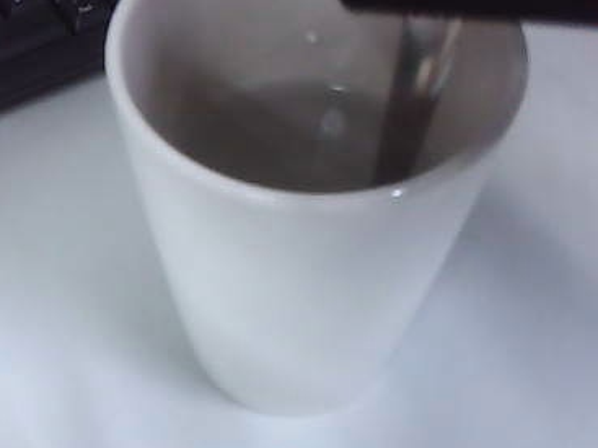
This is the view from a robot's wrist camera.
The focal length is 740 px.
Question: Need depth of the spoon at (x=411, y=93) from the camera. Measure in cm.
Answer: 17.9

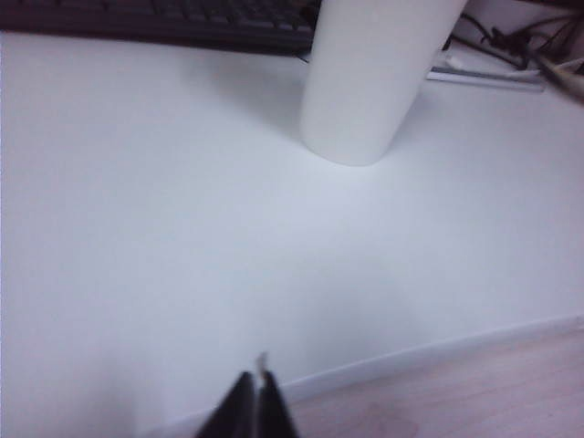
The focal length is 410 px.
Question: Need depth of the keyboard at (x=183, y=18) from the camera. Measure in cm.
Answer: 34.4

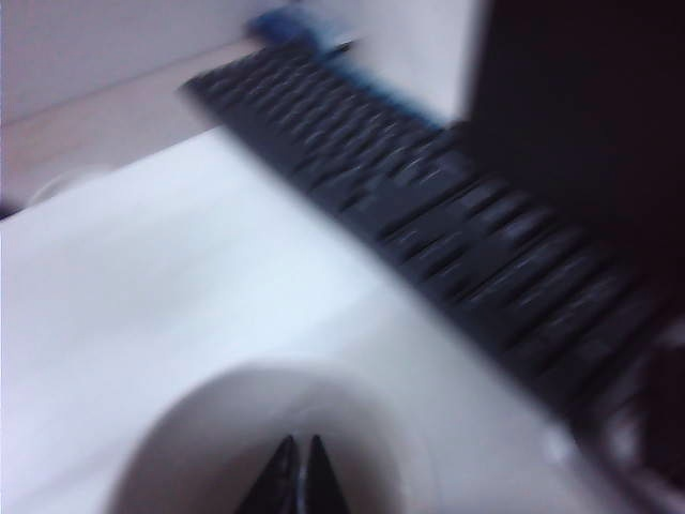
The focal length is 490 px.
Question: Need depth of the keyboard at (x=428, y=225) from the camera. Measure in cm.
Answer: 32.4

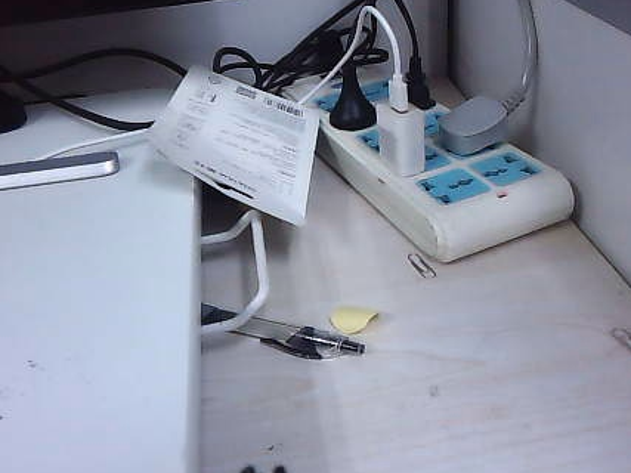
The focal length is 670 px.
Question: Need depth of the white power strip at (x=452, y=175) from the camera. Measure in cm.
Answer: 45.1

